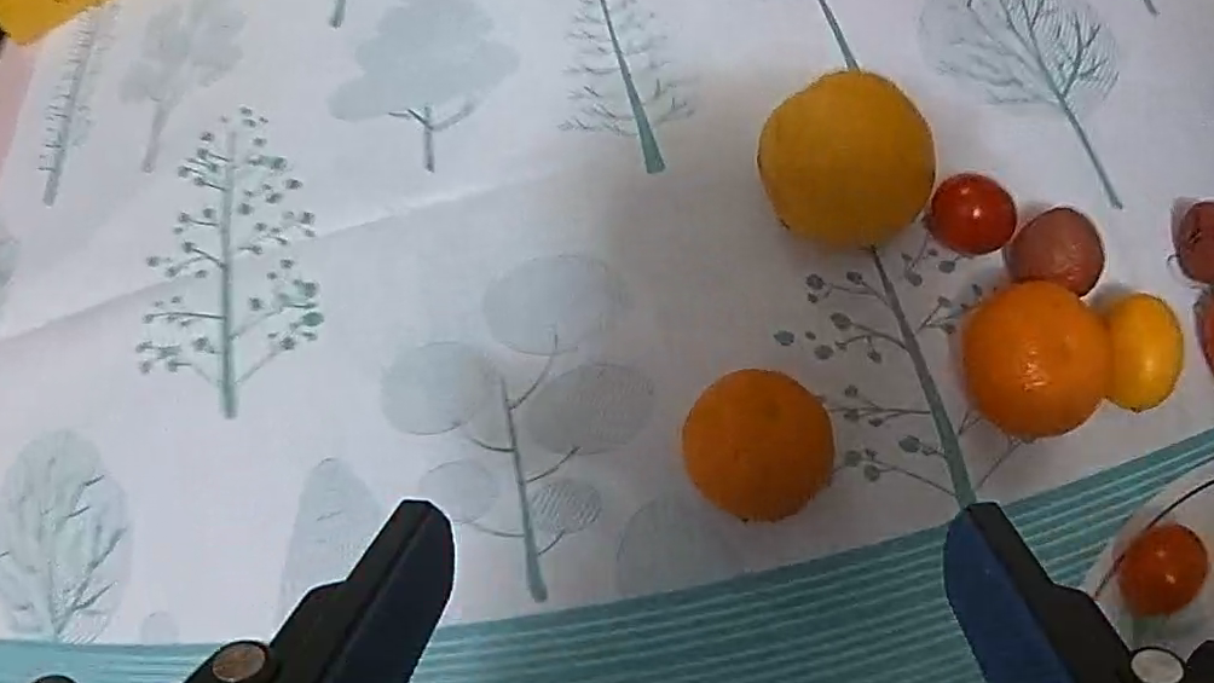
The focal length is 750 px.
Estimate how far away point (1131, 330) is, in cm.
19.8
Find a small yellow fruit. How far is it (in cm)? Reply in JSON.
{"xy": [1145, 351], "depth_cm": 19.5}
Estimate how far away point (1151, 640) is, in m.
0.188
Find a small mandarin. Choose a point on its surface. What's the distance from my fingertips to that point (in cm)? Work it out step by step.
Where the fingertips would meet: pixel (688, 512), depth ≈ 13.1 cm
Small mandarin: pixel (758, 445), depth ≈ 18.1 cm
Forward = object depth - fingertip depth = 18.1 - 13.1 = 5.0 cm
Right of the fingertips ≈ 1.7 cm
Down from the fingertips ≈ -0.4 cm
Distance = sqrt(forward^2 + right^2 + down^2) = sqrt(5.0^2 + 1.7^2 + (-0.4)^2) = 5.3 cm
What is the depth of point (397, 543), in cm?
9.7
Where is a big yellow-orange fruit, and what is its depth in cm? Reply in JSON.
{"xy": [847, 157], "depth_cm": 19.8}
